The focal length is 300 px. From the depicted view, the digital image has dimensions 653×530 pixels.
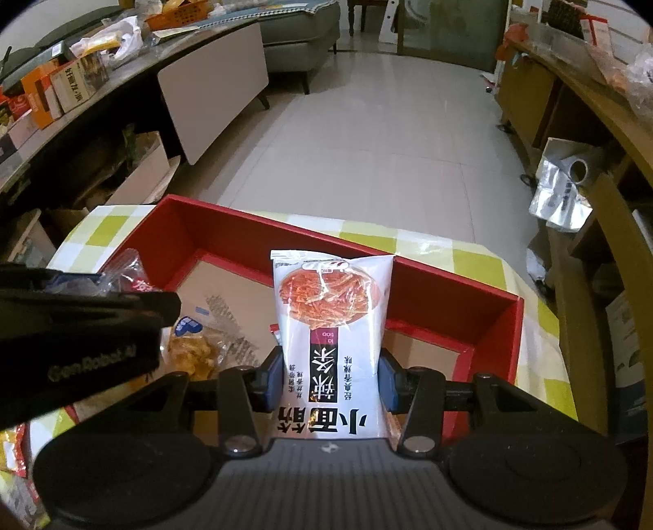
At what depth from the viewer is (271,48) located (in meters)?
0.892

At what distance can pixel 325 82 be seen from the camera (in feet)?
3.987

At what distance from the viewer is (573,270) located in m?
0.411

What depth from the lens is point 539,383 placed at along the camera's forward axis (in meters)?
0.209

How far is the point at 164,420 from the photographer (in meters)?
0.057

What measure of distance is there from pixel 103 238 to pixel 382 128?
89.9 centimetres

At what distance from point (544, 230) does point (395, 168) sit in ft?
1.434

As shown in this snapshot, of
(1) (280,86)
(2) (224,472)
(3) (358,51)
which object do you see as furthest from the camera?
(3) (358,51)

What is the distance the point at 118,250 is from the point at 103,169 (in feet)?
1.591

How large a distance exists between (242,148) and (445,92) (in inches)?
39.05

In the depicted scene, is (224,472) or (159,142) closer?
(224,472)

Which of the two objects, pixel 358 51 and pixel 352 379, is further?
pixel 358 51

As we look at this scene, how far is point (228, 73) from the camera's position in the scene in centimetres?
69.7

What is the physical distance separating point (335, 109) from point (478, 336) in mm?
1080

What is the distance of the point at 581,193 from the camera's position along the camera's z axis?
0.428 m

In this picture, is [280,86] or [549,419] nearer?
[549,419]

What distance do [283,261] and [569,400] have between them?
0.278 meters

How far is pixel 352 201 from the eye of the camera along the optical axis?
713 mm

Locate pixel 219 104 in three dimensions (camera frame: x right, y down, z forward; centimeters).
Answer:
(-30.9, -50.3, 70.4)

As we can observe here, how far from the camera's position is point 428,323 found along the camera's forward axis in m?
0.209

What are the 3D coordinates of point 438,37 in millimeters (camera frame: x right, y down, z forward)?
(742, -1685, 1467)

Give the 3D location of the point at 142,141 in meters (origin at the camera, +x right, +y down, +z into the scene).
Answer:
(-0.404, -0.307, 0.513)

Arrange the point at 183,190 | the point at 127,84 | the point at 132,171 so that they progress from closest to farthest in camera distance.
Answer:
the point at 127,84 → the point at 132,171 → the point at 183,190
